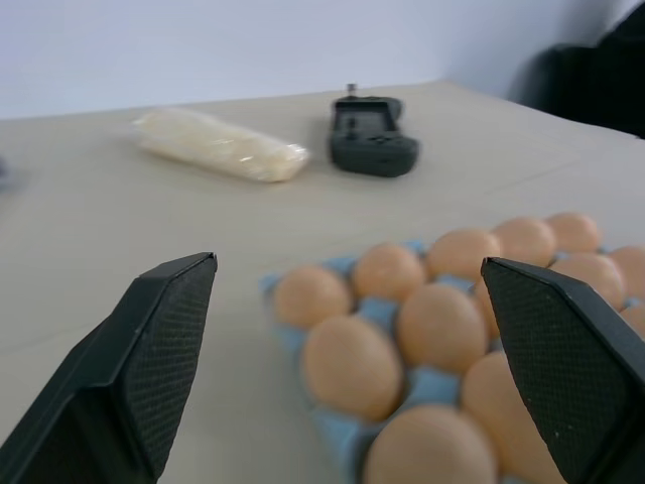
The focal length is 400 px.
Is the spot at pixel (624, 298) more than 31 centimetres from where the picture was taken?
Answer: No.
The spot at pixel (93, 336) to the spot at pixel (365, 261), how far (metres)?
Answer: 0.151 metres.
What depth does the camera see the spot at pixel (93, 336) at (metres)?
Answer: 0.064 metres.
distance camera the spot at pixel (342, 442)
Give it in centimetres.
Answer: 14.3 centimetres.
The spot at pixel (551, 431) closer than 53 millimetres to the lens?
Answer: No.
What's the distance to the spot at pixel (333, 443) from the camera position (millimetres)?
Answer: 144 millimetres.
